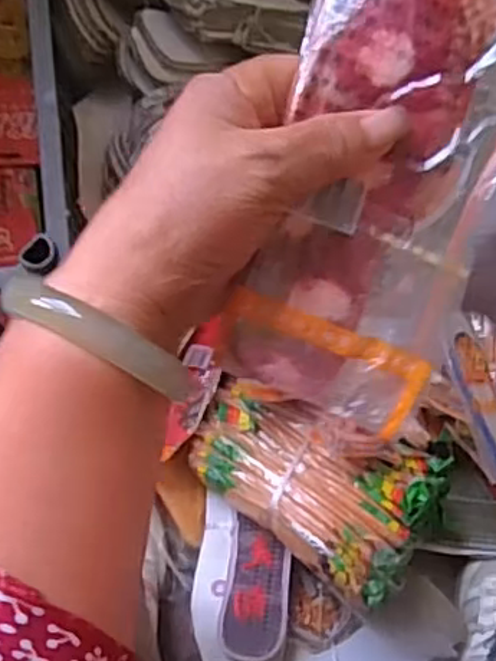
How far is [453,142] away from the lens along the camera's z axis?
1.030 feet

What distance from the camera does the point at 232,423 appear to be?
0.724m

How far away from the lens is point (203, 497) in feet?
2.563

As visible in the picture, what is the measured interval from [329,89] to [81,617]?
0.212 m

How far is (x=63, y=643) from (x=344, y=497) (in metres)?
0.441

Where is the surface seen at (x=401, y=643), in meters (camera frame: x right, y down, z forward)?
(0.143, 0.291, 0.703)

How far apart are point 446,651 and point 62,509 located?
52.0 cm

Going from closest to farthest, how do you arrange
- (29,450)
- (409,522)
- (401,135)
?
1. (29,450)
2. (401,135)
3. (409,522)

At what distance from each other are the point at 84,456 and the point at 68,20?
55.0 cm

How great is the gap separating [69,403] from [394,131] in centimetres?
15.3

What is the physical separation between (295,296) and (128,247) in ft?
0.237

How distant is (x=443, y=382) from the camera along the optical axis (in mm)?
729

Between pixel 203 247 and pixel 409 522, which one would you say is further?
pixel 409 522

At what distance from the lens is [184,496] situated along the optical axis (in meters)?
0.780

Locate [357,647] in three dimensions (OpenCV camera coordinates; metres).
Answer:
(0.104, 0.303, 0.726)

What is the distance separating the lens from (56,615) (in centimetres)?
27.8

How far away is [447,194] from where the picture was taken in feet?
1.064

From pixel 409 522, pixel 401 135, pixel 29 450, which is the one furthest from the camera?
pixel 409 522

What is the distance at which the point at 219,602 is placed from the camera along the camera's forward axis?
72.6cm

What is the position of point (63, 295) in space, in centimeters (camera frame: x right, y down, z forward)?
(-6.3, -1.0, 29.6)

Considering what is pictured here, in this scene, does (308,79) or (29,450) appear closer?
(29,450)

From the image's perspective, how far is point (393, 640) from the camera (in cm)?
70.6
